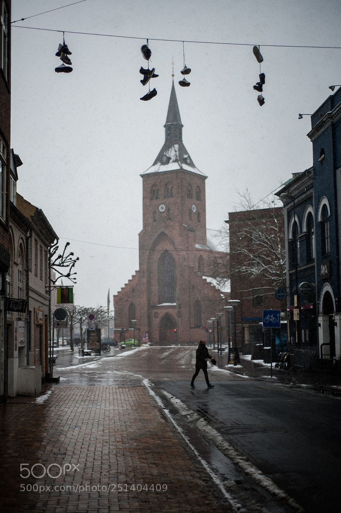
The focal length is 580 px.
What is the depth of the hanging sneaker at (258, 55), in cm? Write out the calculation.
Edge pixels: (254, 45), (261, 62)
True size across the line of sight ≈ 38.9 cm
Size in the image = √((261 − 254)² + (62 − 45)²) = 18 px
Depth = focal length × true size / size in the image = 580 × 38.9 / 18 = 1253.4 cm
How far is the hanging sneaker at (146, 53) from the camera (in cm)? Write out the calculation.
Edge pixels: (142, 45), (148, 60)
True size across the line of sight ≈ 34.4 cm
Size in the image = √((148 − 142)² + (60 − 45)²) = 16 px
Depth = focal length × true size / size in the image = 580 × 34.4 / 16 = 1247.0 cm
